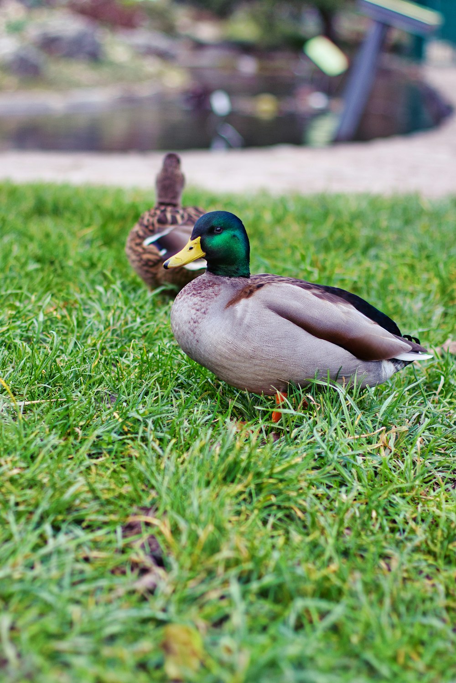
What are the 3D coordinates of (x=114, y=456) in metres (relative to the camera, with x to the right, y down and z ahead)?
(-0.37, 0.37, 2.05)

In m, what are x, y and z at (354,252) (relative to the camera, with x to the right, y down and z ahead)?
(0.83, -0.58, 4.16)

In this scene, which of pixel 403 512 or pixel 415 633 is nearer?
pixel 415 633

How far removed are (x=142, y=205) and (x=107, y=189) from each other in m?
1.06

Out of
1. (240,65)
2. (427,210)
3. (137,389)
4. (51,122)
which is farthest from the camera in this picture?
(240,65)

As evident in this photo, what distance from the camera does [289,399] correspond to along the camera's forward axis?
235cm

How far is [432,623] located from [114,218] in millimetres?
3543

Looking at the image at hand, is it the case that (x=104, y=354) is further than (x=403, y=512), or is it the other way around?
(x=104, y=354)

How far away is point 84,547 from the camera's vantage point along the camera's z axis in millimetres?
1628

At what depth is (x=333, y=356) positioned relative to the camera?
2230mm

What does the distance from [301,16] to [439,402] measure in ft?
143

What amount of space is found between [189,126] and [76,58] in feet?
34.1

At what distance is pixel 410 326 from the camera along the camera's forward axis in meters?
3.22

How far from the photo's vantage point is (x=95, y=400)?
7.66 ft

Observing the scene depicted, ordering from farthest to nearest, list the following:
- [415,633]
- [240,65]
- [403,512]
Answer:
1. [240,65]
2. [403,512]
3. [415,633]

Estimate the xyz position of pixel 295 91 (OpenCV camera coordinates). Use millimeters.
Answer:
(1989, -7348, 18609)

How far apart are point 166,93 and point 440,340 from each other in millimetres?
18322

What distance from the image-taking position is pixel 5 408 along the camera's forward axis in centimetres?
218

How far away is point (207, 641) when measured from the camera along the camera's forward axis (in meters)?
1.39

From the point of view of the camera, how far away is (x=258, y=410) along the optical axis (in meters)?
2.41

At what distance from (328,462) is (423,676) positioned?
0.78m

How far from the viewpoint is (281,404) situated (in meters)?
2.28

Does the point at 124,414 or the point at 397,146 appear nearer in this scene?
the point at 124,414
